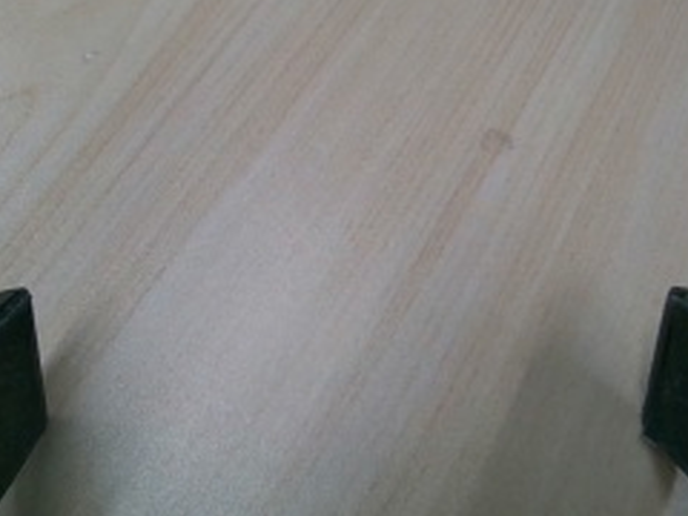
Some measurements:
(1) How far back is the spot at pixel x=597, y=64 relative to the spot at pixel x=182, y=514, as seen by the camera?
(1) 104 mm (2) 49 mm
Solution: 2
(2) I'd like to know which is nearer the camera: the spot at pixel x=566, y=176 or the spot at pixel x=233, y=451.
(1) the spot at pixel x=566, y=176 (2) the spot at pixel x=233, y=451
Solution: 2
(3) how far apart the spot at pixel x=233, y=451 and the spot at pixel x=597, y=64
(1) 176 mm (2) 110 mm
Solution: 2
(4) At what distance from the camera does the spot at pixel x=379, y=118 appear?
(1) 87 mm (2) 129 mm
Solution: 2
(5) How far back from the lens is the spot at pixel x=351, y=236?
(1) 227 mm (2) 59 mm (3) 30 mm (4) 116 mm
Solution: 4
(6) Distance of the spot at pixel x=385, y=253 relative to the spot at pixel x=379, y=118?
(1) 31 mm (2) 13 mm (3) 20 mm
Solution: 1
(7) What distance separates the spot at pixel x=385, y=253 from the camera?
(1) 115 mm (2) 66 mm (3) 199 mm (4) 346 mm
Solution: 1
